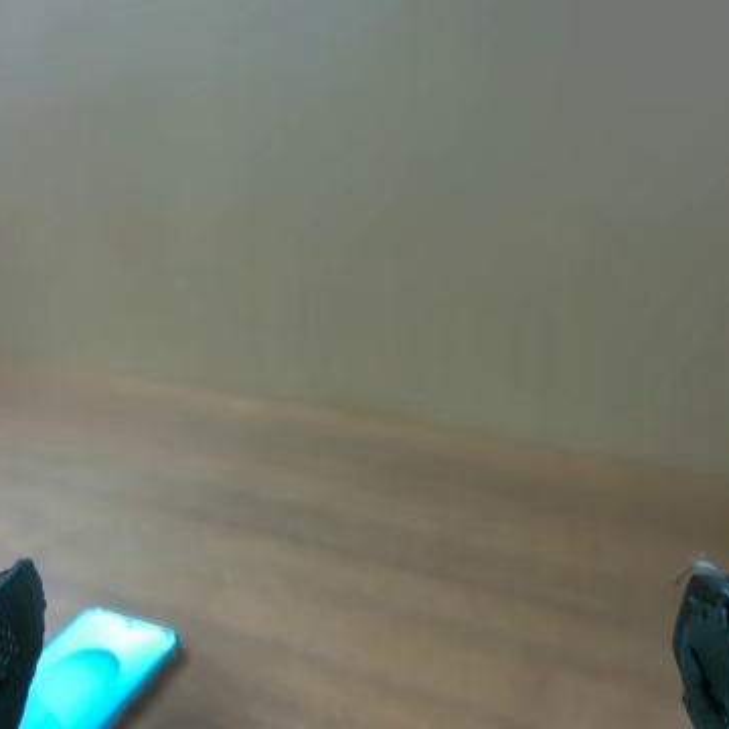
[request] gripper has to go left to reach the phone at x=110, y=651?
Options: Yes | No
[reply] Yes
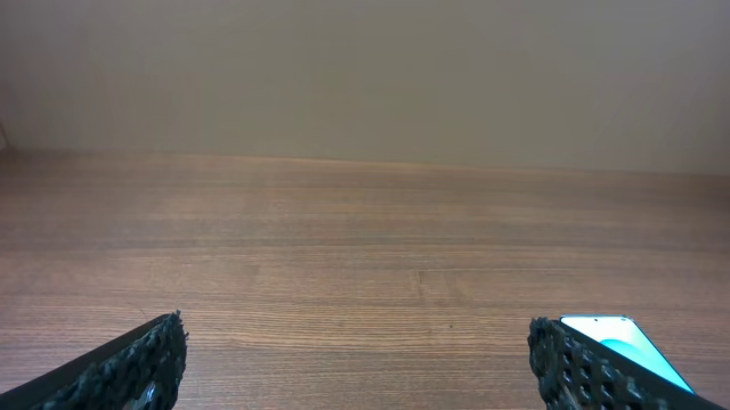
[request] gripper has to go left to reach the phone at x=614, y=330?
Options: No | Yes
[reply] No
